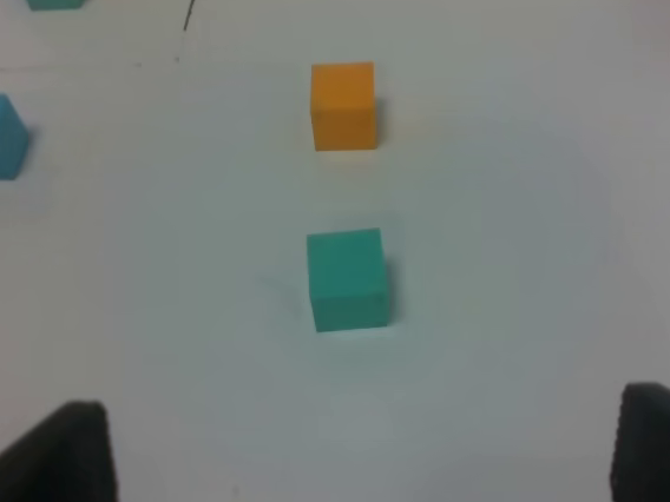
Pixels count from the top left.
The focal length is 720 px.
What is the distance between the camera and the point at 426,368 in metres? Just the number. 0.385
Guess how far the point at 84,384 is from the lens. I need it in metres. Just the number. 0.389
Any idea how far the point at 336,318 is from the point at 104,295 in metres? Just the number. 0.140
